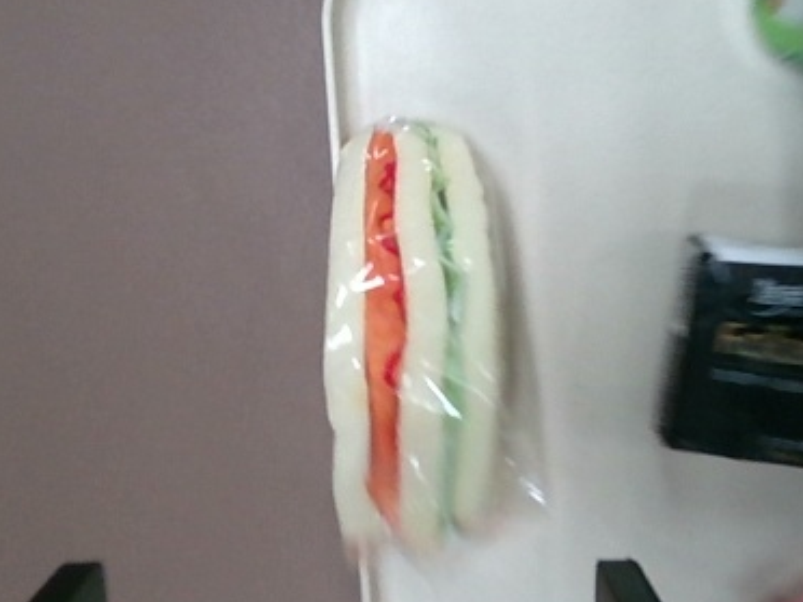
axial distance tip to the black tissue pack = 11.8 centimetres
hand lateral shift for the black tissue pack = 12.1 centimetres to the right
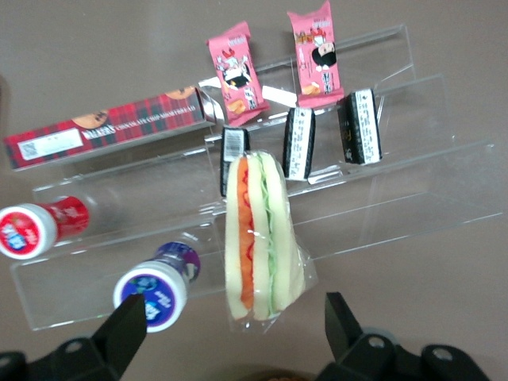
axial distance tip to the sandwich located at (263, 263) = 7.7 centimetres
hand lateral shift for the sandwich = 1.4 centimetres to the right
